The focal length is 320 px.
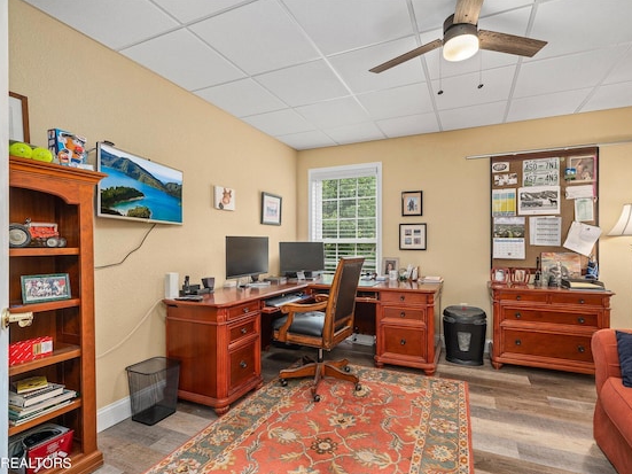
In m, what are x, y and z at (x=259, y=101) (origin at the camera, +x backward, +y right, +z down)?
(-3.07, -0.53, -1.29)

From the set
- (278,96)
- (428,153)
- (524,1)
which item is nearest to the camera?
(524,1)

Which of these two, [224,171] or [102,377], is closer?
[102,377]

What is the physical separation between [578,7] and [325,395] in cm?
313

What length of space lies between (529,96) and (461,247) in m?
1.67

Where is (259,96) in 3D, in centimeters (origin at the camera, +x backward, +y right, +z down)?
(-298, -51, -130)

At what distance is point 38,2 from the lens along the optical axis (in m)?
1.89

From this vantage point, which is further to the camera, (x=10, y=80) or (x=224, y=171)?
(x=224, y=171)

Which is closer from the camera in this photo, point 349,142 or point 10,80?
point 10,80

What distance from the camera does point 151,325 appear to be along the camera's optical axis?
2.57 metres

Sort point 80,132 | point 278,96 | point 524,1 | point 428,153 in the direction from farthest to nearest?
point 428,153
point 278,96
point 80,132
point 524,1

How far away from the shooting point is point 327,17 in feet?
6.36

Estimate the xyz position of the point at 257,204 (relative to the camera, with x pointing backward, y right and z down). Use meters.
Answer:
(-3.82, -0.68, -0.38)

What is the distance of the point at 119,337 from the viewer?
2353 mm

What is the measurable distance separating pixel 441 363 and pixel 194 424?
2.40m

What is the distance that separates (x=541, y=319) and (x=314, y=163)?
3.30 m

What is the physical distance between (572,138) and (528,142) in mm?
410

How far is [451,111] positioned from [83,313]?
350cm

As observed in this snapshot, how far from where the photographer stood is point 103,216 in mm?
2215

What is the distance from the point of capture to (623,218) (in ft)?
9.51

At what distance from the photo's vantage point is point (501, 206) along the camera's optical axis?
3495 mm

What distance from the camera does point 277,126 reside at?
3.71 metres

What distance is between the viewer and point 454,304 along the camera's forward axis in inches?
144
